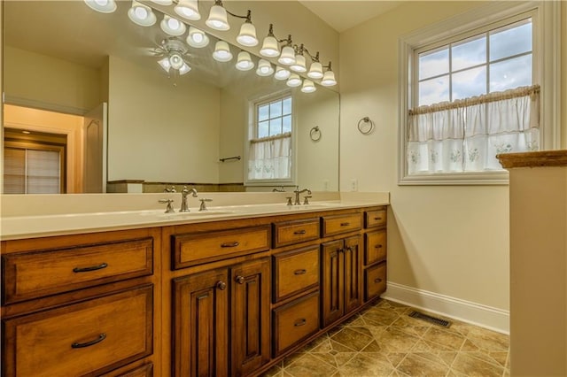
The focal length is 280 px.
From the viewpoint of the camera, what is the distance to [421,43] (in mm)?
2445

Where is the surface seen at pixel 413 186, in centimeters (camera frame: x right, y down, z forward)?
(111, -2, 242)

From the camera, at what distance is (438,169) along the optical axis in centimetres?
232

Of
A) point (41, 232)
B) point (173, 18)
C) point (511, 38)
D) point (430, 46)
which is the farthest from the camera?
point (430, 46)

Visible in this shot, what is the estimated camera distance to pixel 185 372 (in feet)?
3.78

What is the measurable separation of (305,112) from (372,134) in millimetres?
675

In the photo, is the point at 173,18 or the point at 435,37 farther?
the point at 435,37

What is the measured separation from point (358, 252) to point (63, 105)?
205 cm

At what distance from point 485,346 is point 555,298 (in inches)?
49.2

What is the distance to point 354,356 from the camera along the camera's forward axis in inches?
66.2

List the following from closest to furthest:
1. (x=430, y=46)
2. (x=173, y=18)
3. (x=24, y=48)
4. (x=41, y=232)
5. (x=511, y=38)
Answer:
1. (x=41, y=232)
2. (x=24, y=48)
3. (x=173, y=18)
4. (x=511, y=38)
5. (x=430, y=46)

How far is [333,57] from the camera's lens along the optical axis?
9.50ft

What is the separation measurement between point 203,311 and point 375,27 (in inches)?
111

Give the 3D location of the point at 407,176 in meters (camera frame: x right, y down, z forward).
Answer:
(1.08, -0.10, 2.44)

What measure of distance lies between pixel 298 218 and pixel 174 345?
88 cm

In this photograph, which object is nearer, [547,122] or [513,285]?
[513,285]

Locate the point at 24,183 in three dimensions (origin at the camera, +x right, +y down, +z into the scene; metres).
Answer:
(-1.16, -0.02, 1.26)

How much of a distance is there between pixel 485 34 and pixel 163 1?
230 centimetres

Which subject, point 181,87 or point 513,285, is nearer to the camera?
point 513,285

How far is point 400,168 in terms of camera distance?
2.48m

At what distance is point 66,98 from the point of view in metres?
1.39

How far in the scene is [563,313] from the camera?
2.77 ft

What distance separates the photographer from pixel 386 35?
2.61m
